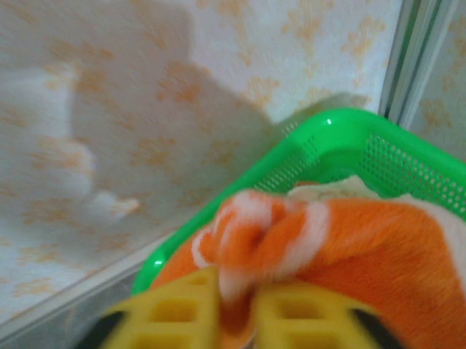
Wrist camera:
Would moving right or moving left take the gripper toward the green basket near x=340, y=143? right
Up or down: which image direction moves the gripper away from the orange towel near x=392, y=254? down
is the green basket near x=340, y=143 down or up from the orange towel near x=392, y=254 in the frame up
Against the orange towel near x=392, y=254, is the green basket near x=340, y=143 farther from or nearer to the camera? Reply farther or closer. farther
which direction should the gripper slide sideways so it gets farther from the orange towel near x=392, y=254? left
